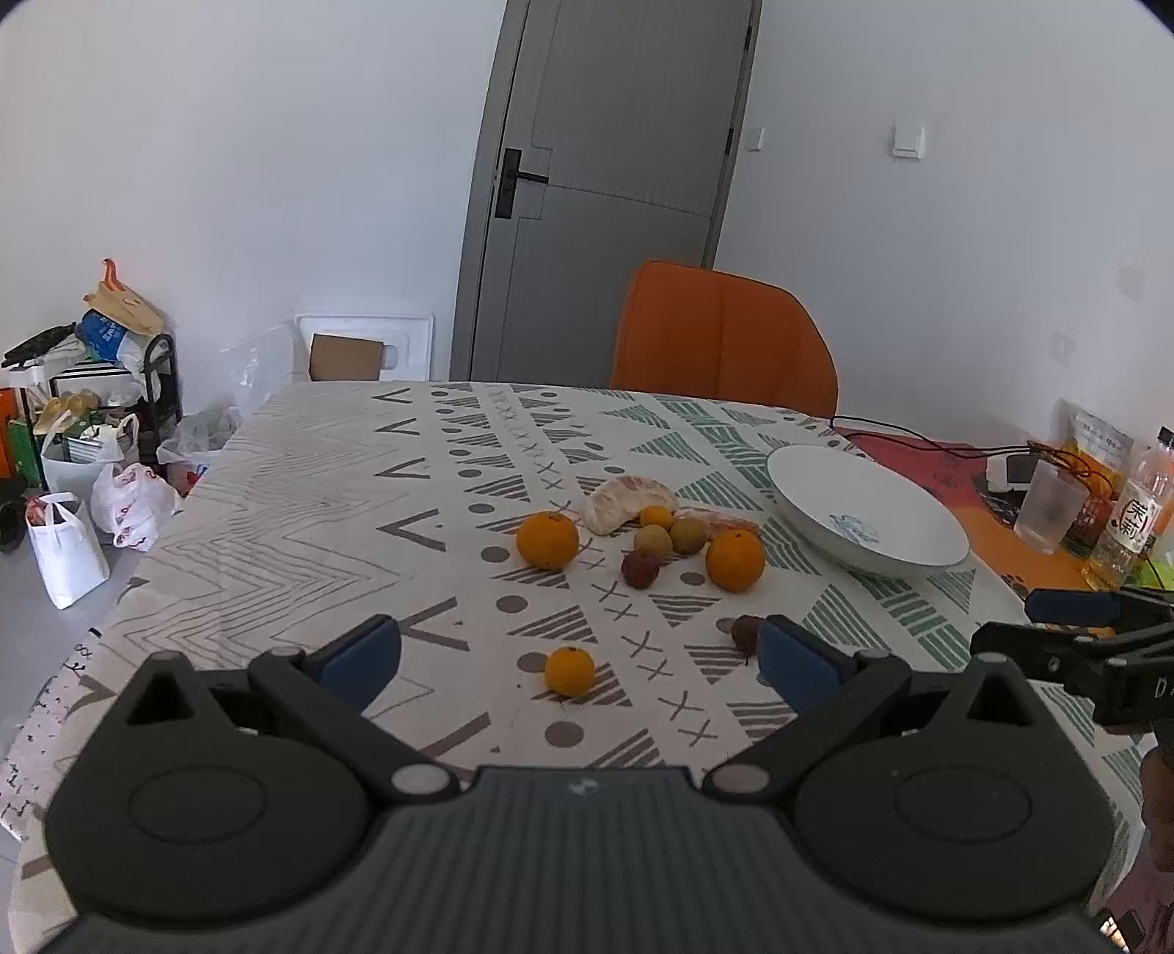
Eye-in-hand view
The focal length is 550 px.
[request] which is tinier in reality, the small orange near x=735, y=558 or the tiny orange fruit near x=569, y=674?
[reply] tiny orange fruit
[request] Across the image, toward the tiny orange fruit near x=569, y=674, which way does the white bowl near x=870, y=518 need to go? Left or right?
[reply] left
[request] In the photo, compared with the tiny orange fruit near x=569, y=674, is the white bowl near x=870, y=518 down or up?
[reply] up
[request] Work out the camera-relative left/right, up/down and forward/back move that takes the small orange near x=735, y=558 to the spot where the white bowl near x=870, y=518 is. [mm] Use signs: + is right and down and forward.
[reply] [177, -17, 129]
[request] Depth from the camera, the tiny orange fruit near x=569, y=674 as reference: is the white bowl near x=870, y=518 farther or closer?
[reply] farther
